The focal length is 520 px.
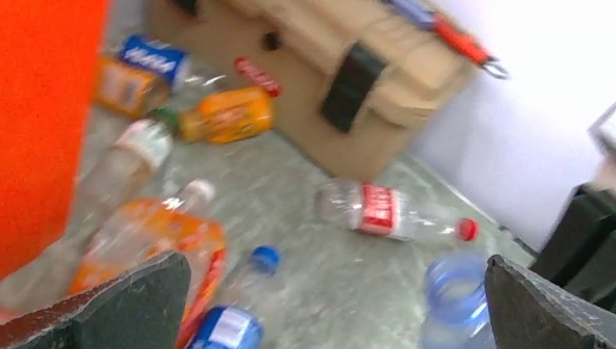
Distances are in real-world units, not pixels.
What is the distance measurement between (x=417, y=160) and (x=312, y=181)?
0.221 meters

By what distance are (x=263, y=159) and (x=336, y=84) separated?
15.7 centimetres

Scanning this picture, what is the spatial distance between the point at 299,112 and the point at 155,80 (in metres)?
0.184

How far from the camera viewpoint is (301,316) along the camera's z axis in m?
0.564

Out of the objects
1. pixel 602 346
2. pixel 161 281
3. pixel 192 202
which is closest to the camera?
pixel 602 346

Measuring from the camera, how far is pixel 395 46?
609 mm

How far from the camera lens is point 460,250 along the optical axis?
738mm

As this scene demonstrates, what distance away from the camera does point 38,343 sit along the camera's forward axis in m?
0.085

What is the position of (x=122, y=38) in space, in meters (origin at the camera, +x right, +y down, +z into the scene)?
(-0.254, -0.186, 0.746)

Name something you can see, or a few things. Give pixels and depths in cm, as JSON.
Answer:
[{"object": "blue-labelled bottle", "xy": [215, 346], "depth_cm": 44.8}]

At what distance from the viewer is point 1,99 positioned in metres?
0.340

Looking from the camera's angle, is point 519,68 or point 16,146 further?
point 519,68

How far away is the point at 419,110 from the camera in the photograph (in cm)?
59.4

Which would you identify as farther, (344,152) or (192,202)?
(344,152)

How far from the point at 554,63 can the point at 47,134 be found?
64.0 centimetres

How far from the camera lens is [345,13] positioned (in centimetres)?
62.1

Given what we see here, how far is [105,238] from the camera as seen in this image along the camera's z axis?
1.607 ft

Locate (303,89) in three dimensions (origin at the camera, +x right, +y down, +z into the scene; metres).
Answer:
(-0.003, -0.110, 0.679)
